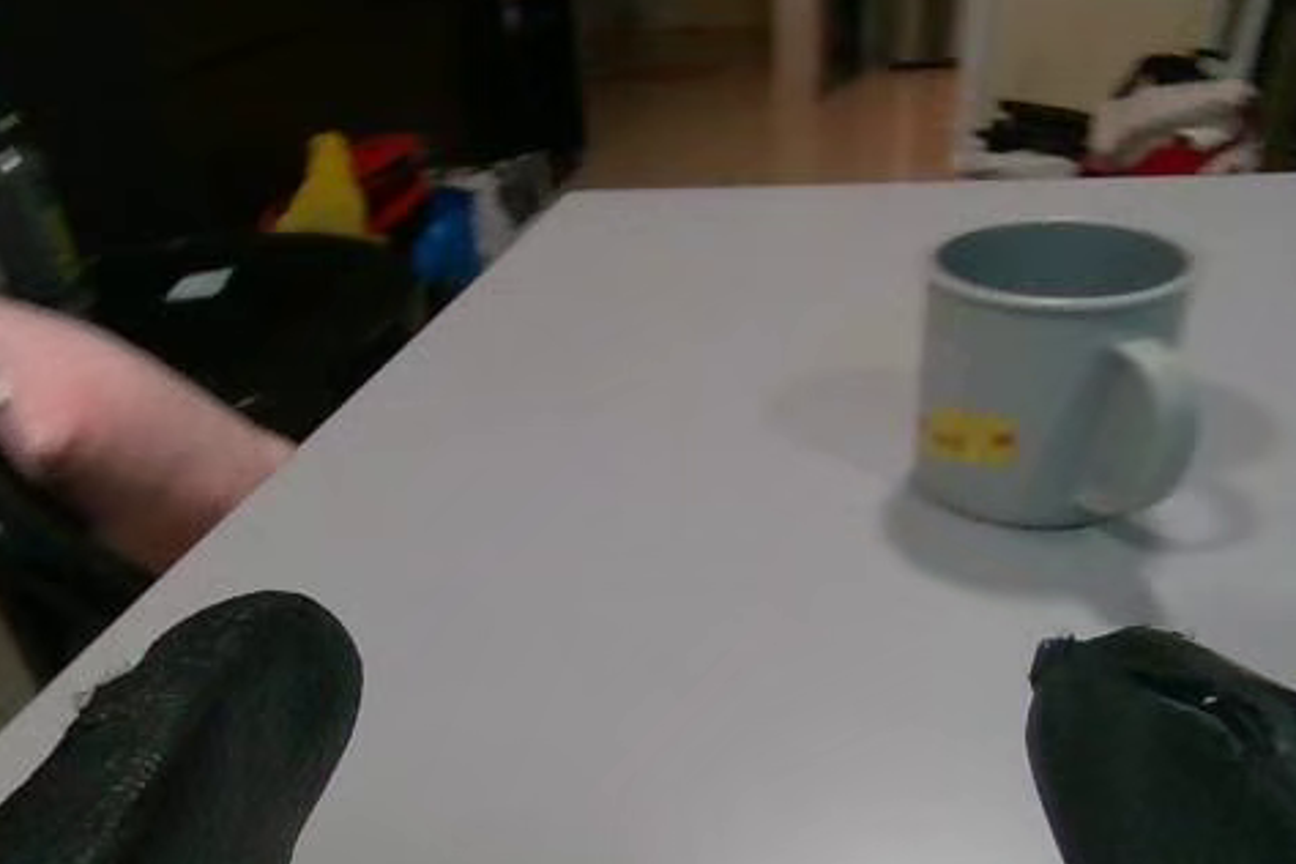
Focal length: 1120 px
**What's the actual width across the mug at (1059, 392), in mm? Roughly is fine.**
78

